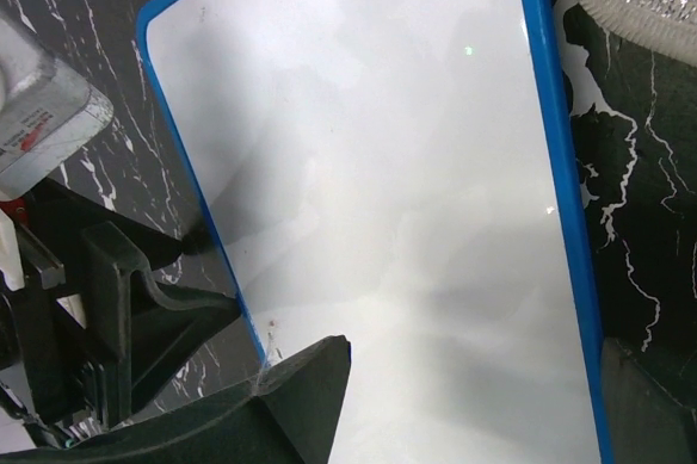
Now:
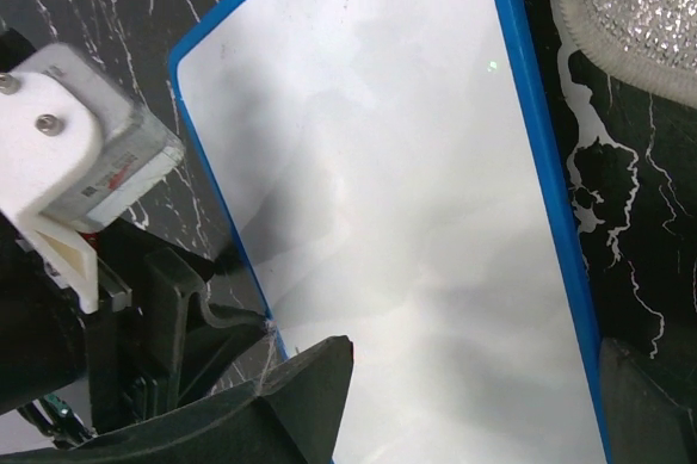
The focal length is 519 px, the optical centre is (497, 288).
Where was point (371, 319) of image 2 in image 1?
[349, 304]
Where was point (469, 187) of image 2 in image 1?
[453, 159]
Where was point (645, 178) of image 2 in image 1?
[643, 150]
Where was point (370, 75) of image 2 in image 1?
[348, 34]
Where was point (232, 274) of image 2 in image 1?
[203, 254]
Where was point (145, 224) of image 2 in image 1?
[112, 197]
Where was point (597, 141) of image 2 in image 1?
[592, 108]
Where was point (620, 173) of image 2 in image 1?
[617, 144]
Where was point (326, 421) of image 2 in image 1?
on the gripper
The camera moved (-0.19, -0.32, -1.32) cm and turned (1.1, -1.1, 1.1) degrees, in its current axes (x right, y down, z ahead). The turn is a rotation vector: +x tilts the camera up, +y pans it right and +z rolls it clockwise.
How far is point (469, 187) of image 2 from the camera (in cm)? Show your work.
In image 1: (453, 159)
Lens distortion: small
Corrected for the turn = (453, 159) rotated by (-1.1, 1.1, -1.1) degrees = (461, 170)
Shift in y = 170 - 187 = -17 px
Pixels from centre = 170 - 288 = -118 px
Depth = (focal length * move down - pixels from centre * move ahead) / shift = (519 * (-0.32) - (-118) * (-1.32)) / (-17) = (-166.08 - 155.76) / (-17) = -321.84 / (-17) = 18.9 cm
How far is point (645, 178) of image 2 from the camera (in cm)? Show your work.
In image 1: (643, 150)
Lens distortion: small
Corrected for the turn = (643, 150) rotated by (-1.1, 1.1, -1.1) degrees = (650, 157)
Shift in y = 157 - 178 = -21 px
Pixels from centre = 157 - 288 = -131 px
Depth = (focal length * move down - pixels from centre * move ahead) / shift = (519 * (-0.32) - (-131) * (-1.32)) / (-21) = (-166.08 - 172.92) / (-21) = -339 / (-21) = 16.1 cm
